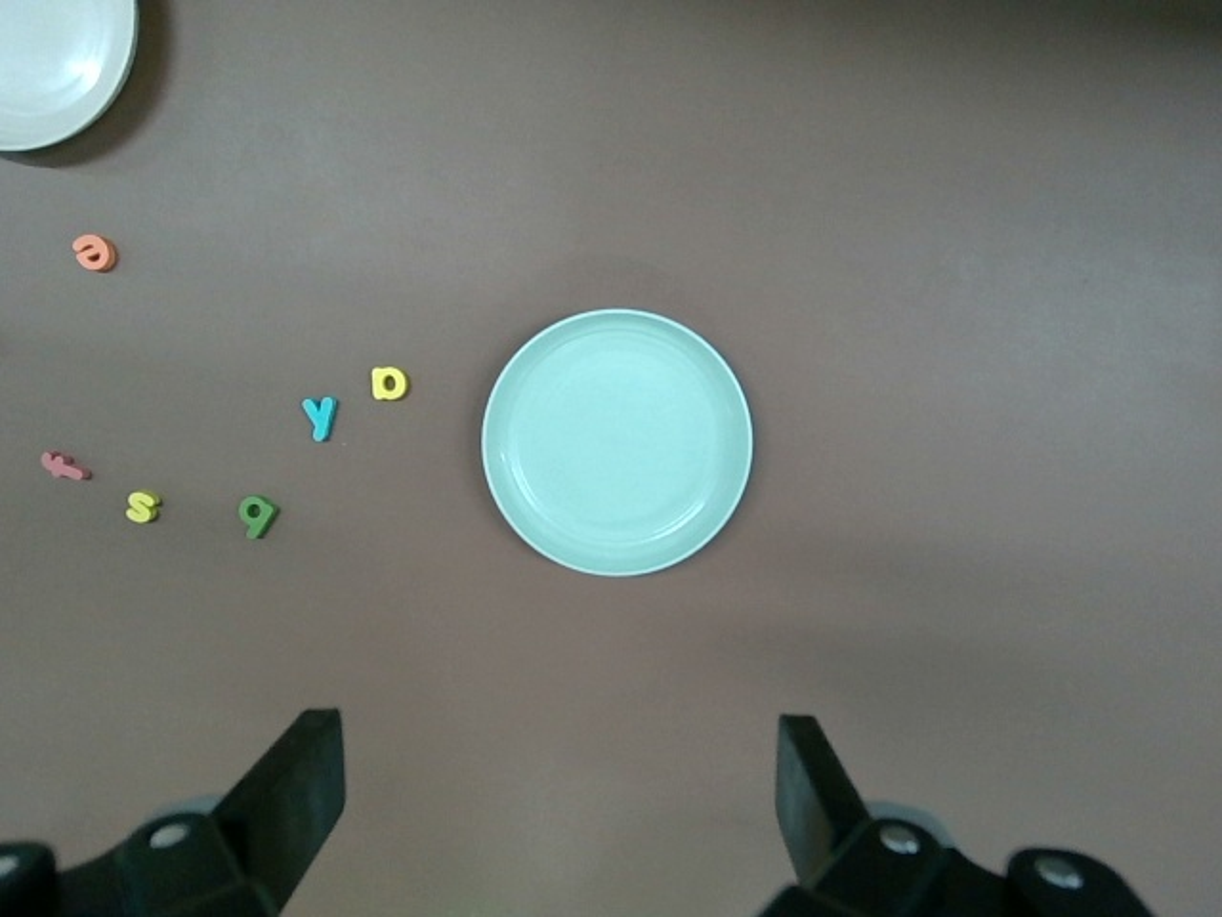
Query: What does the pale green plate located at 615,442 measure across, in centimeters?
Result: 20.0 cm.
